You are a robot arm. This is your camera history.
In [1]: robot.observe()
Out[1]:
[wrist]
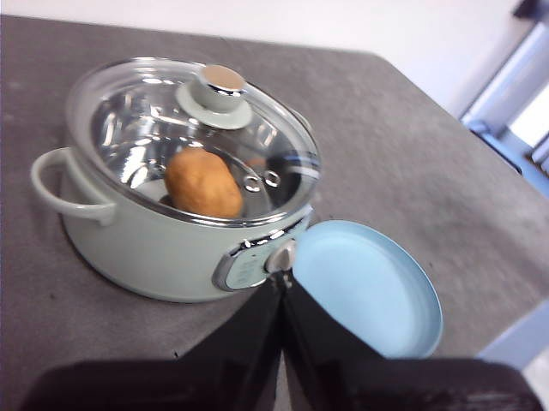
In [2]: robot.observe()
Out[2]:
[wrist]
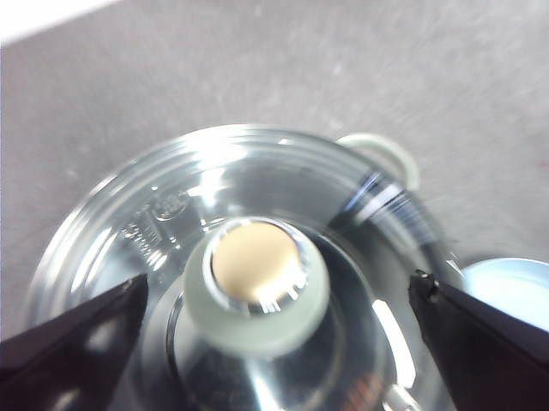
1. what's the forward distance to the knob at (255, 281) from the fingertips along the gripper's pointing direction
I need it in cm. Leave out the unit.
3.2
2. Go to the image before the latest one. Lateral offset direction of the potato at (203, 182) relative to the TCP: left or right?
left
